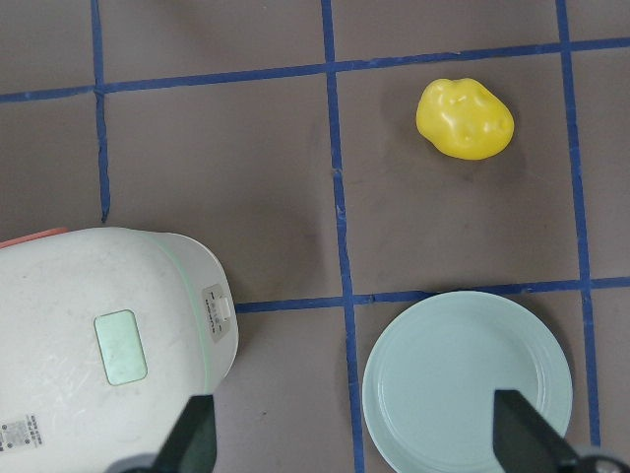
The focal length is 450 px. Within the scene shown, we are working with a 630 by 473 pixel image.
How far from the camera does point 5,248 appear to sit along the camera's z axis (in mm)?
304

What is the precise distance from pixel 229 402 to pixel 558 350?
0.34m

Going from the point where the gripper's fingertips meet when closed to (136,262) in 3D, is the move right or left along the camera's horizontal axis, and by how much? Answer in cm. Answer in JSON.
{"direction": "left", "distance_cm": 13.0}

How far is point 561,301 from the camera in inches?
18.12

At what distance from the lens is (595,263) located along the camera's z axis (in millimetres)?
459

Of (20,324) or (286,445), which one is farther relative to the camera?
(286,445)

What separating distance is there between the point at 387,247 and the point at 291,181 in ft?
0.39

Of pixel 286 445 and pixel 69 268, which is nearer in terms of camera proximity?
pixel 69 268

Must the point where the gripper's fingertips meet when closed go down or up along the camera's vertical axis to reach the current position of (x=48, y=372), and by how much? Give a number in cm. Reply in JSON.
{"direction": "down", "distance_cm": 2.8}

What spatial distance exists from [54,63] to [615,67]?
0.58 m

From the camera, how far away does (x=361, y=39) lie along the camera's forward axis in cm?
47.1

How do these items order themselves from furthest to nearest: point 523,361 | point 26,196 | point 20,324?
point 26,196 > point 523,361 > point 20,324

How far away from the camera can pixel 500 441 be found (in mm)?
143

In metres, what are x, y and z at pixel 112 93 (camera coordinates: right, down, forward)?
(-0.221, -0.149, 0.481)

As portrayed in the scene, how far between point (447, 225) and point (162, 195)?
0.30 meters

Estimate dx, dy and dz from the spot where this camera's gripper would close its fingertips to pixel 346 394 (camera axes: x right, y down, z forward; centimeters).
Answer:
(1.5, 10.6, 30.9)

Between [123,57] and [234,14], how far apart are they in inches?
4.98

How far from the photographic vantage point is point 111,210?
1.574 ft

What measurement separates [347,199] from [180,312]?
0.738ft

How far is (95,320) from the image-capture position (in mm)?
287

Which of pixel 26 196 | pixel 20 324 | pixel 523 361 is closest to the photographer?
pixel 20 324

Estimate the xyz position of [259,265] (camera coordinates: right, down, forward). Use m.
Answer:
(-0.064, 0.033, 0.473)

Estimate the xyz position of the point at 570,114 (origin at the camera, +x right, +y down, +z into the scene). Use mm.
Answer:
(254, -121, 461)

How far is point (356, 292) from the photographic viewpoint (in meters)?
0.47

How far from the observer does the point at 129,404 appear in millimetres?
288

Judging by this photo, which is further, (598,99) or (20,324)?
(598,99)

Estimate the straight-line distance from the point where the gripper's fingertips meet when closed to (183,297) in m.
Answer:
0.18
